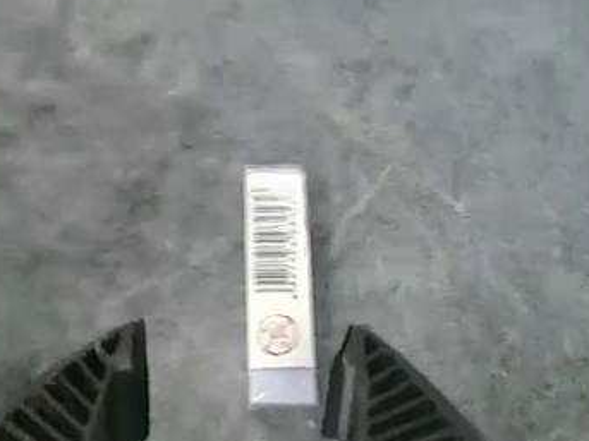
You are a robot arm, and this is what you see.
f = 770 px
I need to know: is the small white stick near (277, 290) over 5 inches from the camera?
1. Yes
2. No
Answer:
1
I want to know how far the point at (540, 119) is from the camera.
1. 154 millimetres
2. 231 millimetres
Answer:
2
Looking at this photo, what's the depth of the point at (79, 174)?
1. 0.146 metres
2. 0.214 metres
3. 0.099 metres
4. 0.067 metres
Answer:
2
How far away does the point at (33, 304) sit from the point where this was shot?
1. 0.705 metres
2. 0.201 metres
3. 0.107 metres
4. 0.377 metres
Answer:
2
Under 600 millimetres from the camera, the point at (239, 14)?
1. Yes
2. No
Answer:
1
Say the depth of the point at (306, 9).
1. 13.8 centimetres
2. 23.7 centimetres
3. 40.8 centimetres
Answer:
2
